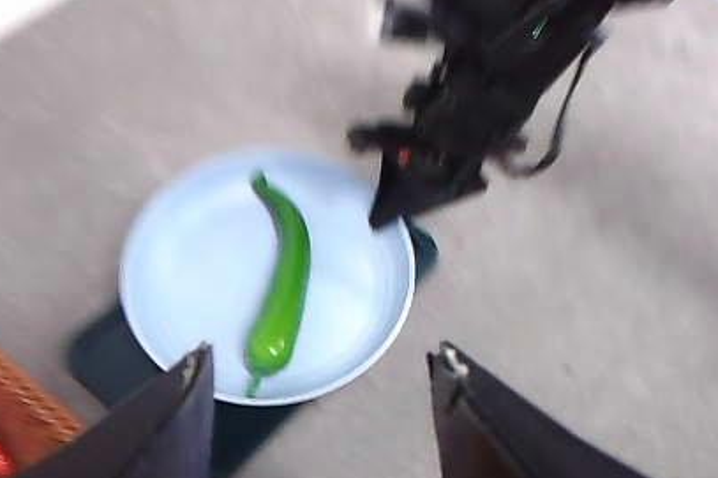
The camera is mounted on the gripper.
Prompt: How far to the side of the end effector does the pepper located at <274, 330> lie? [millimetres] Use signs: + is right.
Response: -36

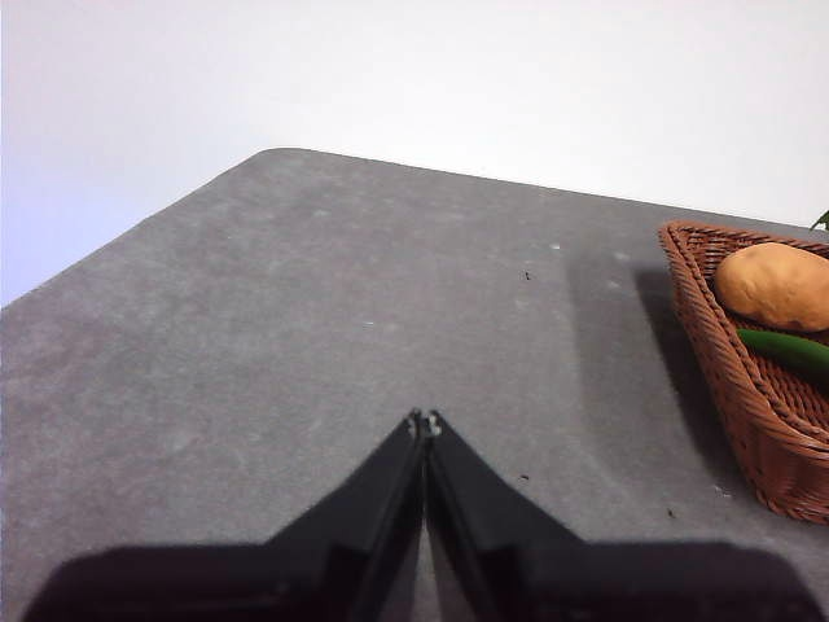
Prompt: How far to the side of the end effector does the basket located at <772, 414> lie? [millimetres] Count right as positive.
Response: 159

